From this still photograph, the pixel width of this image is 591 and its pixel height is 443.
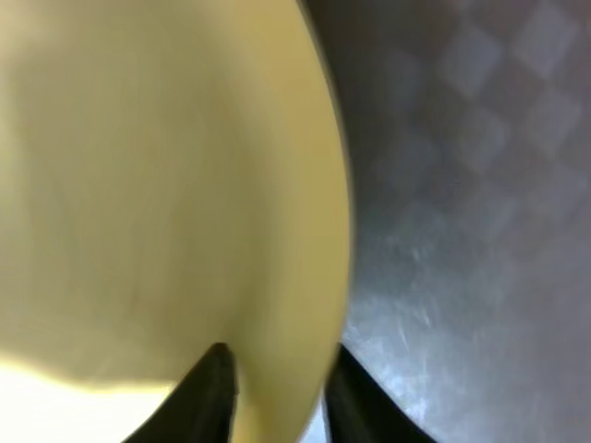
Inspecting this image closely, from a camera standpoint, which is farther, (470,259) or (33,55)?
(470,259)

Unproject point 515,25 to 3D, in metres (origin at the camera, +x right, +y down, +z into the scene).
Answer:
(0.048, -0.043, 0.090)

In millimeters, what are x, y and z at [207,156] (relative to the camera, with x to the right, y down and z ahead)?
(-20, -15, 90)

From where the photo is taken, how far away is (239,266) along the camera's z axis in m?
0.10

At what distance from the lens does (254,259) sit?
0.10 meters

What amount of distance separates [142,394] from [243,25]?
9.1 centimetres

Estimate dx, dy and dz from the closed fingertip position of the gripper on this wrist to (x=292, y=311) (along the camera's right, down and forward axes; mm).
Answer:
(5, -12, 3)

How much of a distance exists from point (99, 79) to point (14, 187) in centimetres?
3.1

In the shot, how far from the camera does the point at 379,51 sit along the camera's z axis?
87 millimetres

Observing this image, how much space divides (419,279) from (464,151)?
3.3cm

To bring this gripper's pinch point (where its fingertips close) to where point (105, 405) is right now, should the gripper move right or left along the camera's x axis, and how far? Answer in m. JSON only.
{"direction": "left", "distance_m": 0.042}

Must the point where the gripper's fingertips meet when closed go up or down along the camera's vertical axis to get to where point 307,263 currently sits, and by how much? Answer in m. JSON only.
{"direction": "up", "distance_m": 0.024}

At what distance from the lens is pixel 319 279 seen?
0.10m

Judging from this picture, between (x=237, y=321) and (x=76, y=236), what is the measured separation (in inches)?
1.68

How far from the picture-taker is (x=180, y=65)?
0.09 metres

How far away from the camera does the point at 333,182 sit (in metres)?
0.09

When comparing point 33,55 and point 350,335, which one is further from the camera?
point 350,335

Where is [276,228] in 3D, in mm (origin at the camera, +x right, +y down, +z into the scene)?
(-5, 2, 95)

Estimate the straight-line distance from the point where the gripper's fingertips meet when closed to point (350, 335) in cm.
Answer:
2.2

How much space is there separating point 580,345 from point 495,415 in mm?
30

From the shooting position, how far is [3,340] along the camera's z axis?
0.301 feet

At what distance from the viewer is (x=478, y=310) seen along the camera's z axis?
106mm

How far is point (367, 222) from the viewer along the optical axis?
9.6 cm

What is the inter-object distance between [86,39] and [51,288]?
57 millimetres
